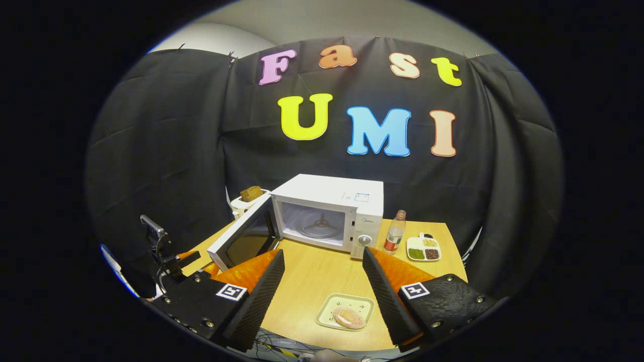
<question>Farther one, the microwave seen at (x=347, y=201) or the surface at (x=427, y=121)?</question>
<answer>The surface at (x=427, y=121).</answer>
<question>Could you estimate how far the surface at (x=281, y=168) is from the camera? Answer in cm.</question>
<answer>About 98.1cm.</answer>
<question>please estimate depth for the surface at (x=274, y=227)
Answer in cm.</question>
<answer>About 59.5cm.</answer>
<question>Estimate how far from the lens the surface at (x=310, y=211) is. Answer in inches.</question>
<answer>About 26.2in.</answer>
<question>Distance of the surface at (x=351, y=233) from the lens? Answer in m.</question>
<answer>About 0.521m.</answer>
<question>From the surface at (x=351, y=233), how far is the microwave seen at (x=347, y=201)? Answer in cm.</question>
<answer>About 12.7cm.</answer>
